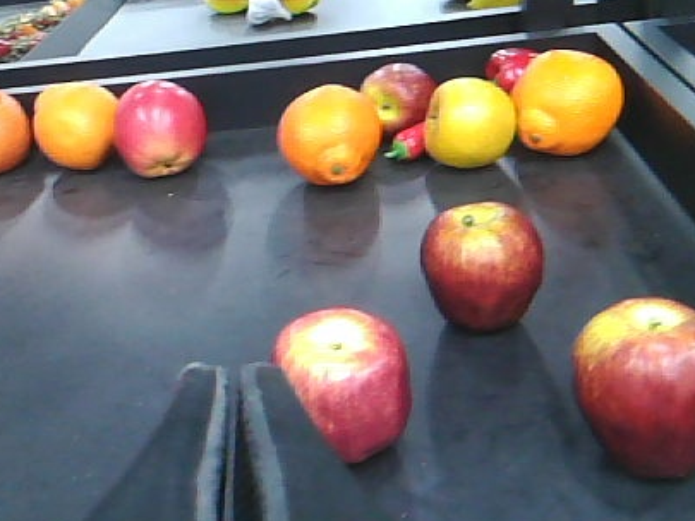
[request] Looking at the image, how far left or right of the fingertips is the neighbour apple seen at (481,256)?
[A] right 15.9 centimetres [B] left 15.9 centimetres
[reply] [A]
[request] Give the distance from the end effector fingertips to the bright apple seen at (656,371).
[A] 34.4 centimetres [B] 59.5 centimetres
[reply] [A]
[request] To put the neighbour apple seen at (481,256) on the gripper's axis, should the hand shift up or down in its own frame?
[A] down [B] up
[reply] [A]
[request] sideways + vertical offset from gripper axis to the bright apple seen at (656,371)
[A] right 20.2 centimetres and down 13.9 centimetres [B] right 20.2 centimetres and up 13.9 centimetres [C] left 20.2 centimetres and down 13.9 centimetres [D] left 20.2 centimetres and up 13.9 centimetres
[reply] [A]
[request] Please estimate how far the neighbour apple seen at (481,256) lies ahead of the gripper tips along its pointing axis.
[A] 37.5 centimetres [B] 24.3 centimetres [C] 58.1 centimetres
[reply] [A]
